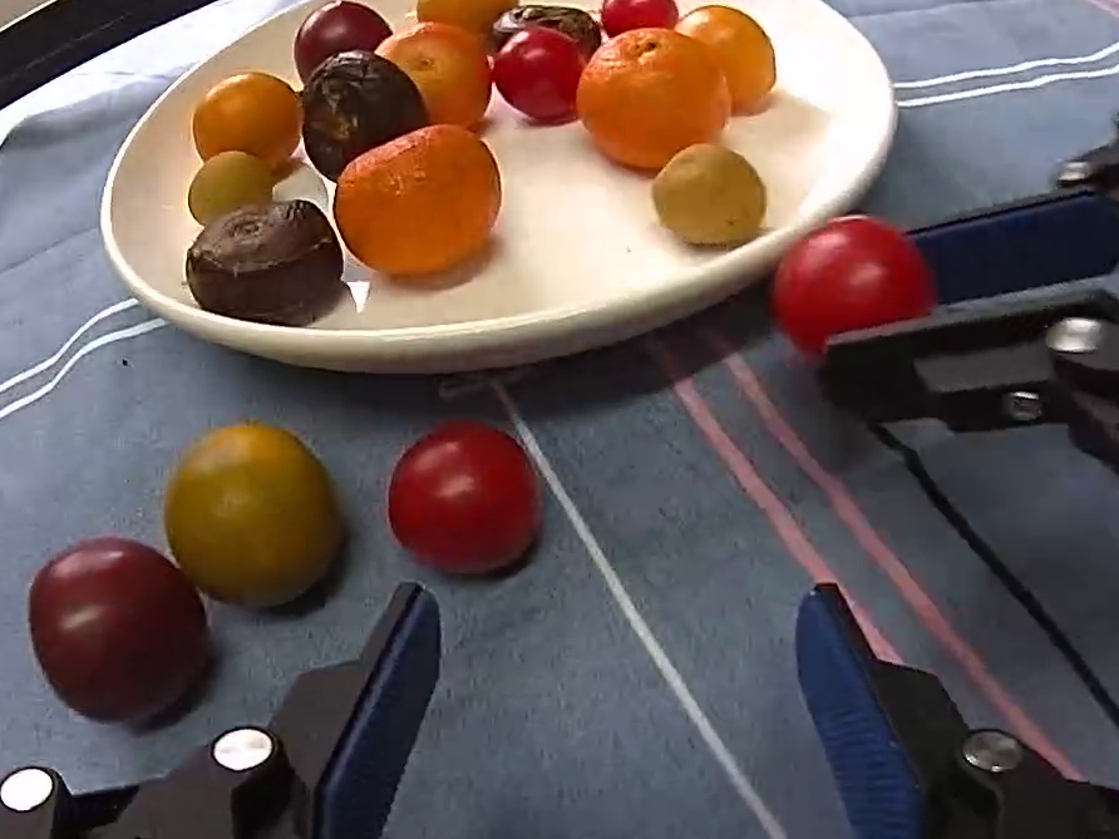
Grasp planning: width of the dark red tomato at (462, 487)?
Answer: 1.2 inches
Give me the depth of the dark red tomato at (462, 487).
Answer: 5.6 inches
